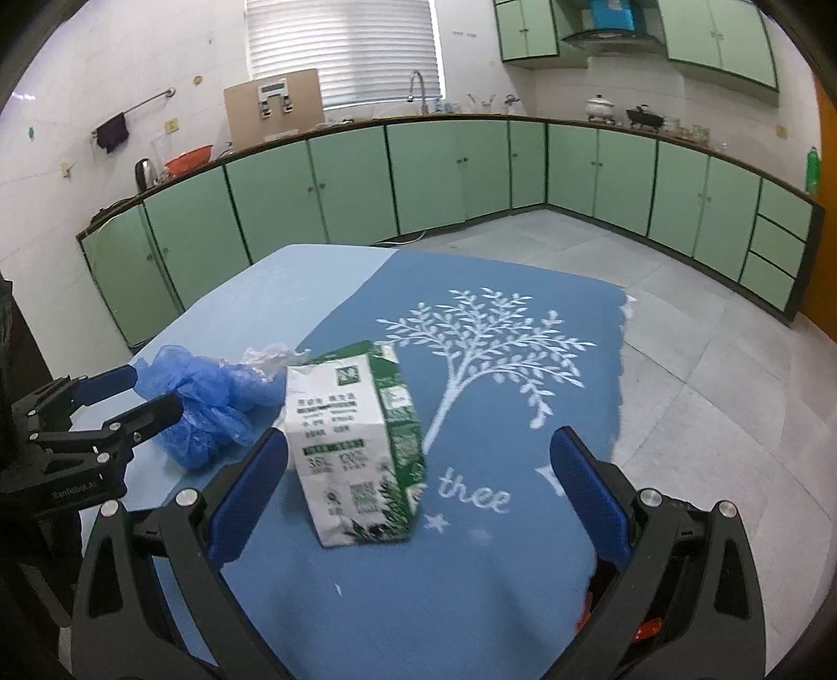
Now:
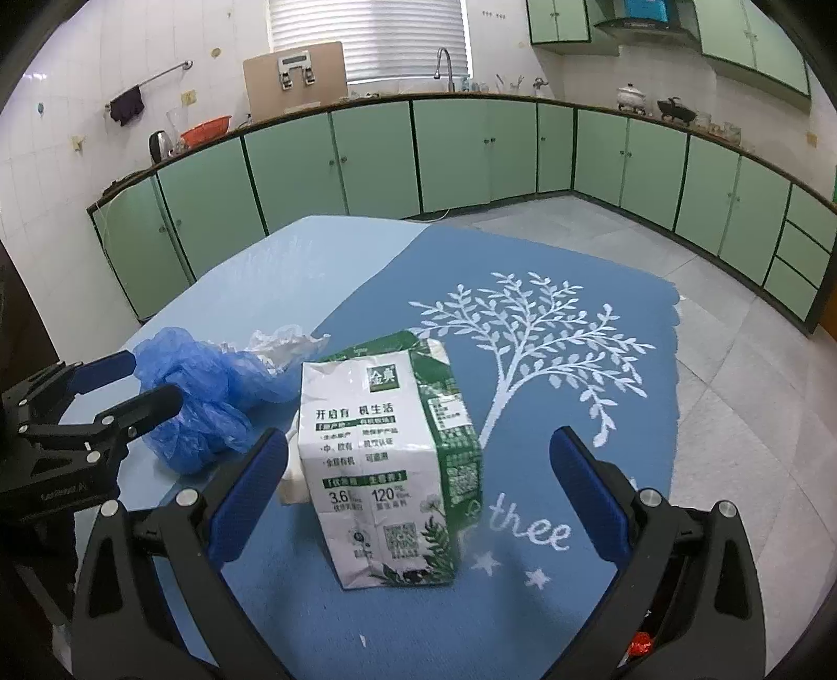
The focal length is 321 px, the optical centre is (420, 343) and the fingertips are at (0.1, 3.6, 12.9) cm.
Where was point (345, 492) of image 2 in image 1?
[319, 458]
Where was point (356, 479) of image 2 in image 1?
[327, 447]
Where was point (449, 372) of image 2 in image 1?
[397, 368]
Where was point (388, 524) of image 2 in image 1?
[353, 483]
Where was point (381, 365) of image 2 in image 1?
[346, 366]
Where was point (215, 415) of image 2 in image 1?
[222, 416]
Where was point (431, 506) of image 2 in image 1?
[384, 467]
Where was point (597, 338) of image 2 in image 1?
[540, 340]
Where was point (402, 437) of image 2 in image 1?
[360, 415]
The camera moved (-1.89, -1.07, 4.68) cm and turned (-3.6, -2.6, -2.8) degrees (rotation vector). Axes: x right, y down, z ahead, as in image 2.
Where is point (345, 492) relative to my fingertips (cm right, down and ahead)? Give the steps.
Same point in image 1: (319, 458)
Lens distortion: significant, but it mostly cancels in the depth
Without the rotation = (319, 458) rotated by (3.6, 2.6, 2.8) degrees = (332, 430)
Shift in y = 430 − 492 = -62 px
Pixels from centre = 430 − 343 = 87 px
Depth = (focal length × move down − pixels from centre × move ahead) / shift = (321 × (-1.07) − 87 × 4.68) / (-62) = (-343.47 − 407.16) / (-62) = -750.63 / (-62) = 12.1 cm
Right of the camera ≈ -3.2 cm
Down from the camera ≈ 6.2 cm
Offset = (right, down, depth) − fingertips = (-3.2, 6.2, 12.1) − (0.1, 3.6, 12.9) = (-3.3, 2.6, -0.8) cm
Between the fingers? no
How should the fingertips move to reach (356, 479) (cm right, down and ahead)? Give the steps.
Same point in image 1: (327, 447)
Lens distortion: small
Without the rotation = (327, 447) rotated by (3.6, 2.6, 2.8) degrees = (340, 420)
Shift in y = 420 − 479 = -59 px
Pixels from centre = 420 − 343 = 77 px
Depth = (focal length × move down − pixels from centre × move ahead) / shift = (321 × (-1.07) − 77 × 4.68) / (-59) = (-343.47 − 360.36) / (-59) = -703.83 / (-59) = 11.9 cm
Right of the camera ≈ -2.6 cm
Down from the camera ≈ 5.5 cm
Offset = (right, down, depth) − fingertips = (-2.6, 5.5, 11.9) − (0.1, 3.6, 12.9) = (-2.7, 1.9, -1.0) cm
Between the fingers? maybe
